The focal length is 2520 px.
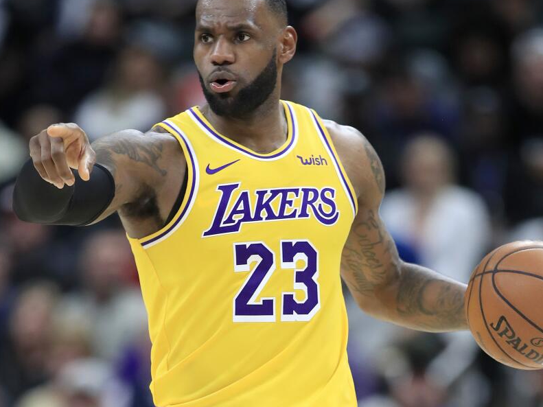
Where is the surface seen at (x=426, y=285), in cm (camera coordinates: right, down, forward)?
(66, 34, 1062)

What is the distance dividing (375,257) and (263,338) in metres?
1.45

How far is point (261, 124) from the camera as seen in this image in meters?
9.75

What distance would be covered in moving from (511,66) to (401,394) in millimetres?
5724

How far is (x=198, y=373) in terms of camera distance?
923 centimetres

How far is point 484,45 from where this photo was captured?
2192 cm

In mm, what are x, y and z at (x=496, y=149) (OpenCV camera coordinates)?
(1848, -440, 20653)

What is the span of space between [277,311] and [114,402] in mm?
9784

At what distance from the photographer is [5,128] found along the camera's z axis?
24617 mm

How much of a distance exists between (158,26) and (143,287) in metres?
14.7

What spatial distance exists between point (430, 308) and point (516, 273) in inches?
33.7

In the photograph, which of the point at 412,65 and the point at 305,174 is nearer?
the point at 305,174

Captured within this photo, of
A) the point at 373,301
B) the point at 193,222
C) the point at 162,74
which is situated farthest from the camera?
the point at 162,74

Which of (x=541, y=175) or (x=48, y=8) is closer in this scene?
(x=541, y=175)

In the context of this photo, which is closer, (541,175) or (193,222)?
(193,222)

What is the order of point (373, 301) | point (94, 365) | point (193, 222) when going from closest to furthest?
1. point (193, 222)
2. point (373, 301)
3. point (94, 365)

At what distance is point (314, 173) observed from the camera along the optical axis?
9.61m

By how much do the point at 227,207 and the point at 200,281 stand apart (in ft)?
0.94

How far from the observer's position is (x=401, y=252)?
18.2 m

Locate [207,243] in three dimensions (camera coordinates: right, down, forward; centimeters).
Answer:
(-23, 14, 905)

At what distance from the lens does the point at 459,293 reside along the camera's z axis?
10388mm

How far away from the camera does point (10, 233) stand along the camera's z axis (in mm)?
21739

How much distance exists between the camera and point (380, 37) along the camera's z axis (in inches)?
910
